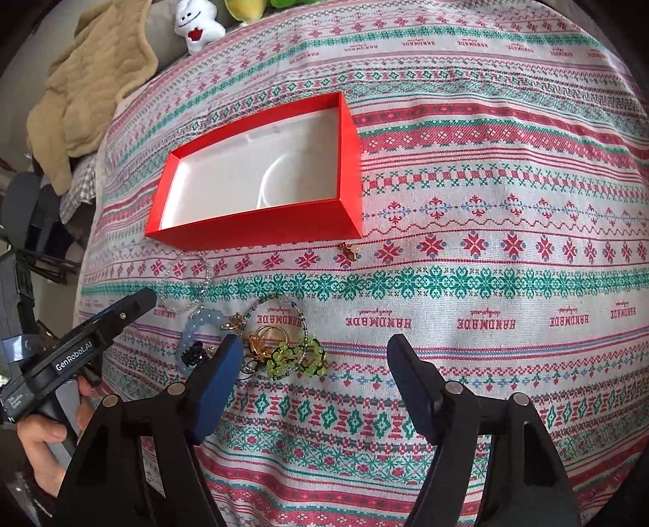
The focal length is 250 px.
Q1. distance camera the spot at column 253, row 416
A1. 0.162 m.

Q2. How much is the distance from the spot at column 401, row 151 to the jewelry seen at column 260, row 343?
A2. 0.188 m.

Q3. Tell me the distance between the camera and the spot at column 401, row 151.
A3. 0.176 m.

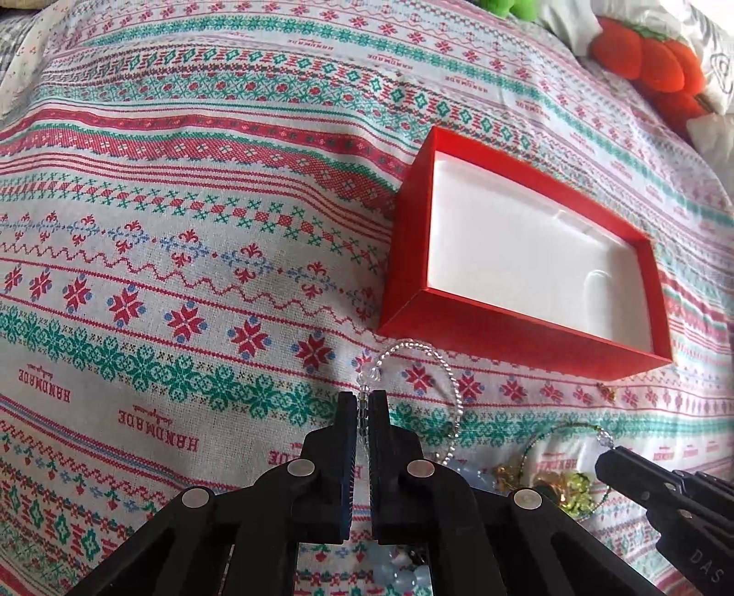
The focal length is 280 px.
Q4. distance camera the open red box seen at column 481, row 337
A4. 0.149 m.

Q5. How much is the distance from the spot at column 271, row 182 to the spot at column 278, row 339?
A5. 0.082 m.

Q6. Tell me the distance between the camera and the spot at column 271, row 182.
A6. 0.160 m.

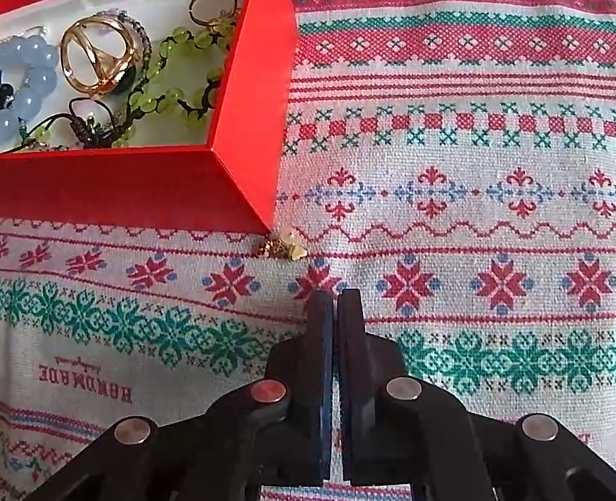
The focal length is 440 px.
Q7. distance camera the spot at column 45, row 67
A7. 0.138 m.

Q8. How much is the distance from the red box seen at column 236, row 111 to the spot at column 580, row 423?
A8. 0.134 m.

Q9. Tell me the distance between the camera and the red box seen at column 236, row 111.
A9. 0.108 m.

